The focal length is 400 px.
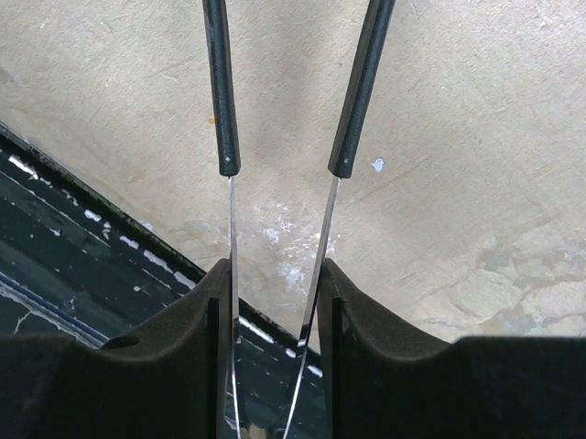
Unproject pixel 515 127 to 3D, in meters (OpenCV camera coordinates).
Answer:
(0.096, -0.039, 0.172)

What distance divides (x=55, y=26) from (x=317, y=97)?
0.11 meters

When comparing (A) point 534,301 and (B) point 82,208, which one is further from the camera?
(A) point 534,301

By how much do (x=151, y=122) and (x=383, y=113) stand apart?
98 millimetres

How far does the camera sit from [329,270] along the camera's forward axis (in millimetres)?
129

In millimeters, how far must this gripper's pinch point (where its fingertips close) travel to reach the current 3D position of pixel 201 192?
56

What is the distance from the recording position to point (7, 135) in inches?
6.55

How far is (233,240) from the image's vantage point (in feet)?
0.63

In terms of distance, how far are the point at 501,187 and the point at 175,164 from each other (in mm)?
148

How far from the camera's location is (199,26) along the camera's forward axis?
15.2cm

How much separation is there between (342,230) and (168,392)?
0.483ft

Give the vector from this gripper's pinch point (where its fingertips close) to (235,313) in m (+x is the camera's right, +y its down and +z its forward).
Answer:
(-0.024, 0.031, 0.056)

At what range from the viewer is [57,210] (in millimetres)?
180

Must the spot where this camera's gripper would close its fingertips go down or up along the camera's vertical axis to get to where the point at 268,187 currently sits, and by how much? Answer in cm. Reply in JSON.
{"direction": "up", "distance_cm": 3.2}

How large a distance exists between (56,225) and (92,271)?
0.091ft

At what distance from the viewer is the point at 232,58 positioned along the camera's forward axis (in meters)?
0.16

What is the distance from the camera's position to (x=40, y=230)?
18.3 cm

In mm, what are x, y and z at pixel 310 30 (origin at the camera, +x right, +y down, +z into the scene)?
(7, -73, 154)

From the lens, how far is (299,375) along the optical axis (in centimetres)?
22.7

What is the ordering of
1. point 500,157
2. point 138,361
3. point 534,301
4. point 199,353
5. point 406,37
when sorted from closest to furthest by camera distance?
1. point 138,361
2. point 199,353
3. point 406,37
4. point 500,157
5. point 534,301

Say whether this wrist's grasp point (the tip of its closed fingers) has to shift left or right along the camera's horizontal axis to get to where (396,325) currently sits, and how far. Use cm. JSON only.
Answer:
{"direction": "right", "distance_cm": 2.8}

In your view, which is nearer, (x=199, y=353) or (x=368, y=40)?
(x=199, y=353)

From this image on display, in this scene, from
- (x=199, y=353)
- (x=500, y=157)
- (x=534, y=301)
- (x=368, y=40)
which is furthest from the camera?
(x=534, y=301)

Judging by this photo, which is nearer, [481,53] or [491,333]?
[481,53]

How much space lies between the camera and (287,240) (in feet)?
0.63

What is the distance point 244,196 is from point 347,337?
0.12 m

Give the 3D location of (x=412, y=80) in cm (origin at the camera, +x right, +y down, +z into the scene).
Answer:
(4.9, -5.6, 16.3)
